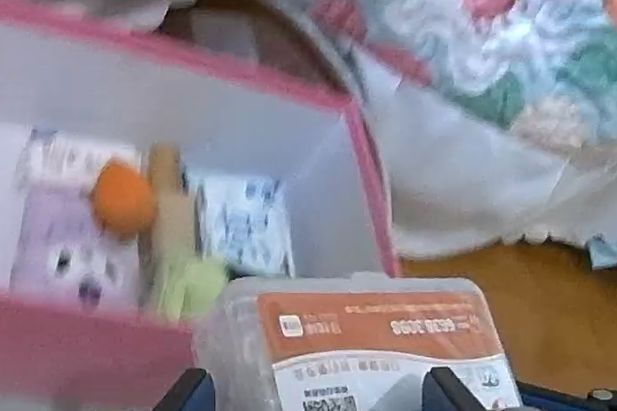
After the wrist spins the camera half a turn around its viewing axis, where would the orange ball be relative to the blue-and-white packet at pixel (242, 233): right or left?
right
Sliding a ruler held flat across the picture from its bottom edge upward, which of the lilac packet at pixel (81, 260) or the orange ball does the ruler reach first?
the lilac packet
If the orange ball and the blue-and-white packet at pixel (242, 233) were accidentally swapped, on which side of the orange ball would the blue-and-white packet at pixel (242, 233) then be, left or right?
left
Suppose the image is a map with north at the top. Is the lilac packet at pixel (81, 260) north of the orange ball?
no
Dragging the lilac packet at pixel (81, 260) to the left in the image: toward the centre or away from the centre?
away from the centre
